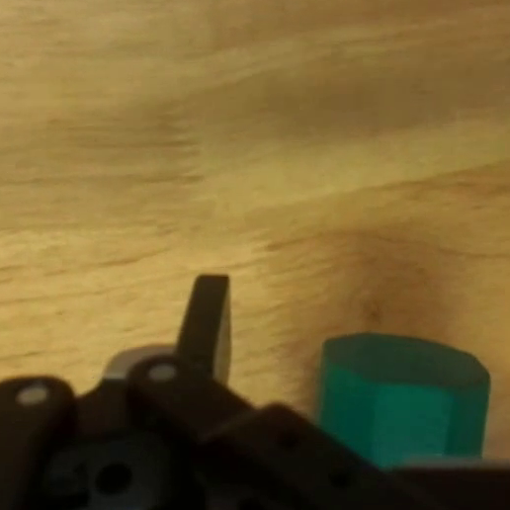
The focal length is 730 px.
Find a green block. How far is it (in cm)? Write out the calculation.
Position in the image: (411, 410)
Edges: (316, 393), (487, 411)
Apparent span = sqrt((487 - 316)^2 + (411 - 393)^2) = 172 px
Real span: about 3.7 cm
Distance from the camera = focal length * real span / apparent span = 730 * 3.7 / 172 = 15.7 cm
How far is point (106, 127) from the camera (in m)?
0.18
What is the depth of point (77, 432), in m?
0.11
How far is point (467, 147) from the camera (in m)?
0.18
